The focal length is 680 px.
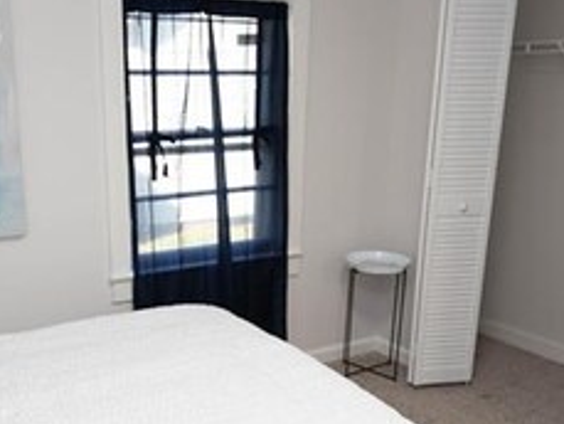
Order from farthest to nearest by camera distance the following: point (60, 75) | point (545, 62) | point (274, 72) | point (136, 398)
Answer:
point (545, 62)
point (274, 72)
point (60, 75)
point (136, 398)

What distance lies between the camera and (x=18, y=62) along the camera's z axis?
2613 mm

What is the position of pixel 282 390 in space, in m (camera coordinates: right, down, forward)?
(-0.01, 0.55, 2.03)

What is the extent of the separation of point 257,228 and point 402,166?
90 centimetres

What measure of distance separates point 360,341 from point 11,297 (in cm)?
207

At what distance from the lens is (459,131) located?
339 cm

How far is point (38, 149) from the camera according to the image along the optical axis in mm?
2704

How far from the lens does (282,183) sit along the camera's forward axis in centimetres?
339

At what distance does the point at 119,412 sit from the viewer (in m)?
1.85

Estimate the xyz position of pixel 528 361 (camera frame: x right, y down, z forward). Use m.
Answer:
(1.39, 0.88, 4.04)

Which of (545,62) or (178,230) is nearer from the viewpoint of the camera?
(178,230)

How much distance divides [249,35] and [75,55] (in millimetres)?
839

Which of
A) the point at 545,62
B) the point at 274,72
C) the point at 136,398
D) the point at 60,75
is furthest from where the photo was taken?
the point at 545,62

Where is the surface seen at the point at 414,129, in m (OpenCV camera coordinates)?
(0.65, -0.40, 3.71)

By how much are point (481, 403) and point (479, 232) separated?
84cm

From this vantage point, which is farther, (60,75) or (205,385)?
(60,75)

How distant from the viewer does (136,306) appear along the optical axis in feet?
10.1

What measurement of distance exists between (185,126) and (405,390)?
1.75 meters

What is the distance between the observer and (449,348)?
3.59 metres

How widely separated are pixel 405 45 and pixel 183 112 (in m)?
1.31

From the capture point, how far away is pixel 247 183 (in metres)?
3.32

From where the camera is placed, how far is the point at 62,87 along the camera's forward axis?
2737 mm

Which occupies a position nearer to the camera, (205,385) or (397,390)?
(205,385)
